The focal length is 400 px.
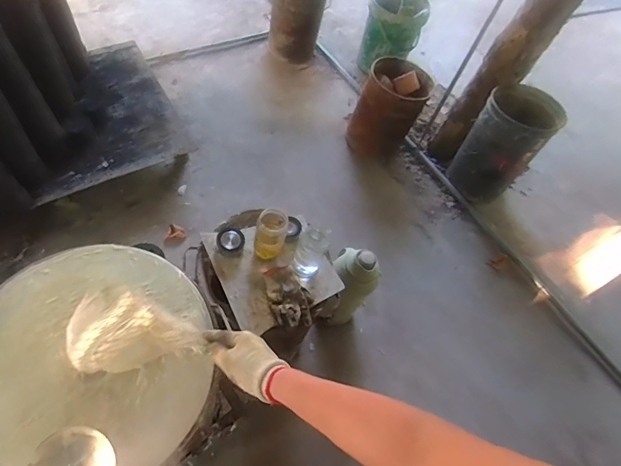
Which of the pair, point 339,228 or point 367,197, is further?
point 367,197

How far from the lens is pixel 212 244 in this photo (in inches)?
42.78

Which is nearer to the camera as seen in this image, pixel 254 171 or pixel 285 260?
pixel 285 260

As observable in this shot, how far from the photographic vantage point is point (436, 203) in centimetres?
209.6

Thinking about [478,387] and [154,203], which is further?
[154,203]

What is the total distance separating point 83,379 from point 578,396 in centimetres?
181.8

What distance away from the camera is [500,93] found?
210.3 cm

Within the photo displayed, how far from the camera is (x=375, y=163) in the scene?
2096 mm

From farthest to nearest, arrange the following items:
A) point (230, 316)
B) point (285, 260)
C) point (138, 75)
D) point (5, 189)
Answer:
point (138, 75), point (5, 189), point (285, 260), point (230, 316)

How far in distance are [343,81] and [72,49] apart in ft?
4.832

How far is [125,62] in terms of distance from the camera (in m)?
2.019

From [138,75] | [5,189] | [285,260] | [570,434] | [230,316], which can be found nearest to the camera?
[230,316]

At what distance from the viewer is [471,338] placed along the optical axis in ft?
5.575

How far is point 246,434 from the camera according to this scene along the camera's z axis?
1.280 metres

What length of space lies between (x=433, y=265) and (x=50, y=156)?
5.353 feet

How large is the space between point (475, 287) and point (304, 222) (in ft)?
3.172

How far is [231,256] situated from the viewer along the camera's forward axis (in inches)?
43.02

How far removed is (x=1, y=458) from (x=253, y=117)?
1.850 m

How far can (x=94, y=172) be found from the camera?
5.174ft

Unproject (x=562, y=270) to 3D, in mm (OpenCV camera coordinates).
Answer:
(1185, 178, 2055)

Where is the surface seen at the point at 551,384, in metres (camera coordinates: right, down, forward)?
(0.934, 0.594, 1.690)

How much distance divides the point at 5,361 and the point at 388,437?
0.568 meters

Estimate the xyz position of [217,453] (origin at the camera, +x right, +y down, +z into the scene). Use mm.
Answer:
(-296, 697, 1256)
